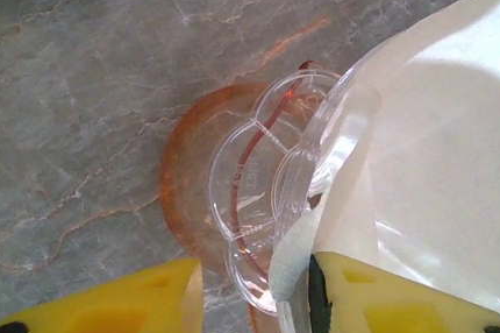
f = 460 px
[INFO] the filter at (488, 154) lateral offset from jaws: right 2.6 in
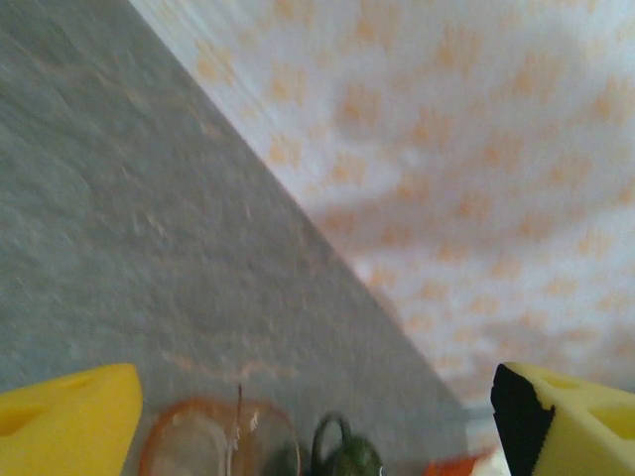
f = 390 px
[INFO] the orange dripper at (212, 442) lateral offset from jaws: left 3.6 in
